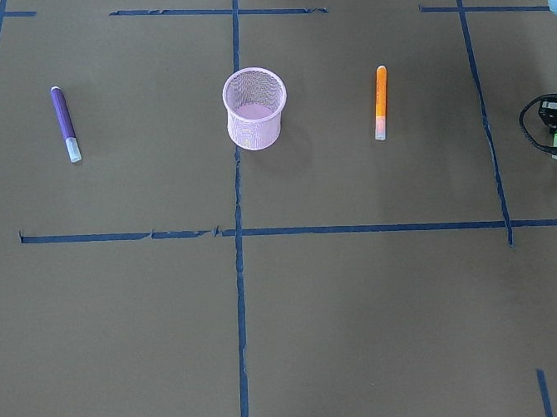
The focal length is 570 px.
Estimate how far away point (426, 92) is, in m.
0.948
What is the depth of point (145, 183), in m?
0.858
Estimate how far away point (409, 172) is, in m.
0.886
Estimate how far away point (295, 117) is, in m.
0.919
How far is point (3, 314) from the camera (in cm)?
77.7
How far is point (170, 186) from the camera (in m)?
0.857
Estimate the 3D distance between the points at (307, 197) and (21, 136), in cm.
44.8
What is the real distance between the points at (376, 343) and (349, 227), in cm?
16.7
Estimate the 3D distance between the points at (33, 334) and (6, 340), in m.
0.035
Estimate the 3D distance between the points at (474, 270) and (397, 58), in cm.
37.1
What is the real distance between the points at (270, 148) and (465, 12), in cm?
44.1
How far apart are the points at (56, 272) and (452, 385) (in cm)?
56.3
